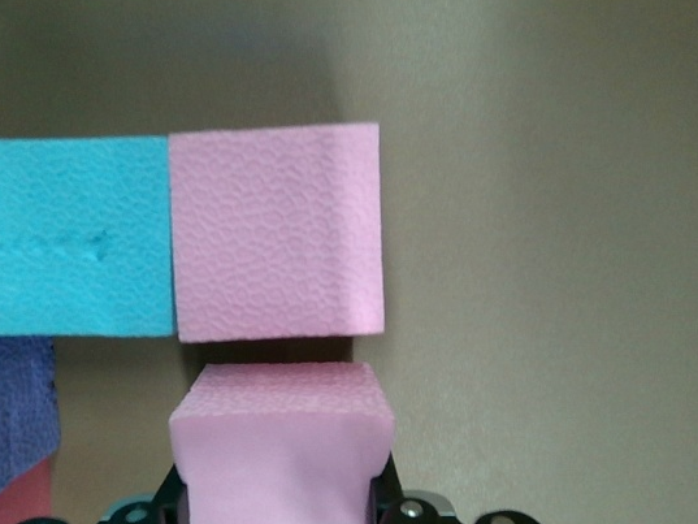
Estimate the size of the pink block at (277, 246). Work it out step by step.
Physical span ≈ 5.9 cm
Edges: (272, 129), (282, 336)
Apparent span = √((282 − 272)² + (336 − 129)²) = 207 px
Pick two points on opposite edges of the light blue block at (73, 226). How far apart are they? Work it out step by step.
Physical span ≈ 5.7 cm
Edges: (72, 139), (76, 334)
Apparent span = √((76 − 72)² + (334 − 139)²) = 195 px
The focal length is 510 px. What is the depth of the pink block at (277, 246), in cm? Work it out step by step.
Distance = focal length × physical span / apparent span = 510 × 5.9 / 207 = 14.5 cm
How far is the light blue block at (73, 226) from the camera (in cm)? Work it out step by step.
Distance = focal length × physical span / apparent span = 510 × 5.7 / 195 = 14.9 cm
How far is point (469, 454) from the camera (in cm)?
21.0
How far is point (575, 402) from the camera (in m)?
0.207
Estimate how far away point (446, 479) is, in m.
0.210
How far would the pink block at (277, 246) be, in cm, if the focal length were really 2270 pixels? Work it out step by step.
Distance = focal length × physical span / apparent span = 2270 × 5.9 / 207 = 64.7 cm
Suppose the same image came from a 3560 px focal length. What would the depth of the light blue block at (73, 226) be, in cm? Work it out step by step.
Distance = focal length × physical span / apparent span = 3560 × 5.7 / 195 = 104.1 cm
